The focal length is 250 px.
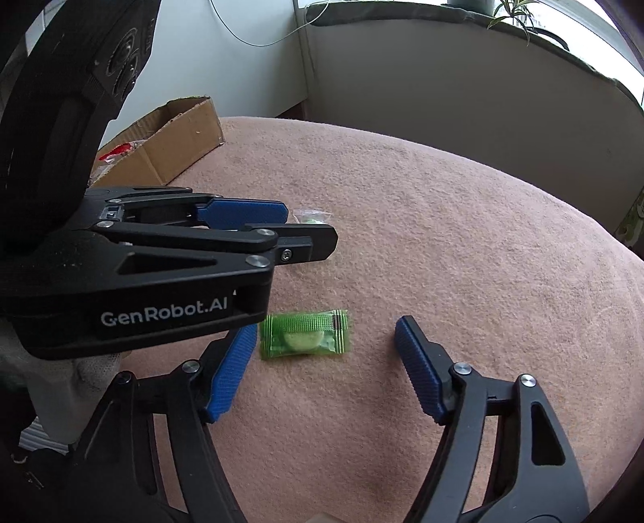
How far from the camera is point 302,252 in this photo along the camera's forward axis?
0.107m

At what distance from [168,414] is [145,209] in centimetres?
9.7

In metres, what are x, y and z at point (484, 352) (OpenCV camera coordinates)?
(0.086, 0.052, 0.105)

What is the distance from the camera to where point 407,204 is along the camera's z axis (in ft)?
0.564

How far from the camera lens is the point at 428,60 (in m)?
0.420

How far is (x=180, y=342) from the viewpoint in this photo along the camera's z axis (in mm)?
125

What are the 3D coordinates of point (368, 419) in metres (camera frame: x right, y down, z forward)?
(0.021, 0.076, 0.095)

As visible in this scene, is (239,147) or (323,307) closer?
(323,307)

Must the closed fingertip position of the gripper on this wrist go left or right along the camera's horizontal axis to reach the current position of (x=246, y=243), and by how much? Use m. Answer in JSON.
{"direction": "left", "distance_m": 0.026}

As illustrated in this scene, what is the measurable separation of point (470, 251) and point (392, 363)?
0.090m

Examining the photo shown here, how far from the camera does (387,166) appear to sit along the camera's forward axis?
7.89 inches

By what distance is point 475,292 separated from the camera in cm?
12.6

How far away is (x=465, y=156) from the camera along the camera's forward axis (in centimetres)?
56.0

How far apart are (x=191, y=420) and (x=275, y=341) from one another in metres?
0.074

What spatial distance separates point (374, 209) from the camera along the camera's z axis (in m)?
0.172

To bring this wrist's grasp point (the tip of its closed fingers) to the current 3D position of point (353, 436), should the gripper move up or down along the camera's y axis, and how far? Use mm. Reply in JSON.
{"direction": "down", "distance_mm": 47}

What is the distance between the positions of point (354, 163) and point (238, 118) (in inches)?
8.96

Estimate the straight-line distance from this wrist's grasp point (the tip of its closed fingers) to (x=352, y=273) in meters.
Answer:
0.033

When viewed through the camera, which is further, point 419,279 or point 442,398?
point 419,279

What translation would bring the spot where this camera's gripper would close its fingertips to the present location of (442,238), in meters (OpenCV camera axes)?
(0.077, -0.047, 0.021)

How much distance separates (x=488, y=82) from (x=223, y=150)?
587mm

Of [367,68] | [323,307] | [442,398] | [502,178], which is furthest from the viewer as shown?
[367,68]

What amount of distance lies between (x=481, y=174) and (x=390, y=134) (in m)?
0.545

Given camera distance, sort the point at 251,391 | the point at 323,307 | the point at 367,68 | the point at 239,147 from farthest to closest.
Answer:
the point at 367,68, the point at 239,147, the point at 323,307, the point at 251,391

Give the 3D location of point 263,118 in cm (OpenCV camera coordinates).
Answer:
(-8.3, -18.7, 29.8)

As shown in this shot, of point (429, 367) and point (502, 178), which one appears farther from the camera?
point (502, 178)

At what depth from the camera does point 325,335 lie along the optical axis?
121 mm
